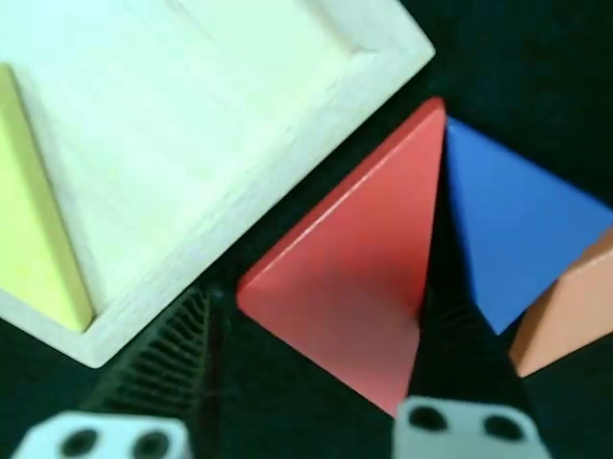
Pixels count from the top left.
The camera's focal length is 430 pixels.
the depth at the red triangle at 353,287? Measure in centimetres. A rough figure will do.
Approximately 12 cm

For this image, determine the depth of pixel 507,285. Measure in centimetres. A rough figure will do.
Approximately 11 cm

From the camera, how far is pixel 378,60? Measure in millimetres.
Approximately 90 mm

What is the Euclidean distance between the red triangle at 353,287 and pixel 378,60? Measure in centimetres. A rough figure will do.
Approximately 6 cm

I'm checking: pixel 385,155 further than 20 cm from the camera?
No

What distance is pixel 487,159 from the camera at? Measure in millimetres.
Approximately 99 mm

